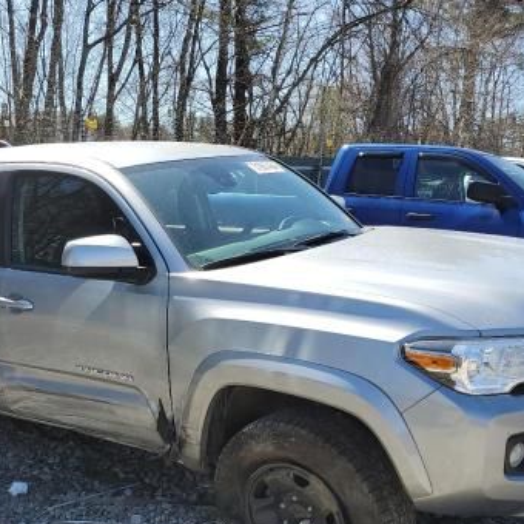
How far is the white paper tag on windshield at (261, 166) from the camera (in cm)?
452.7
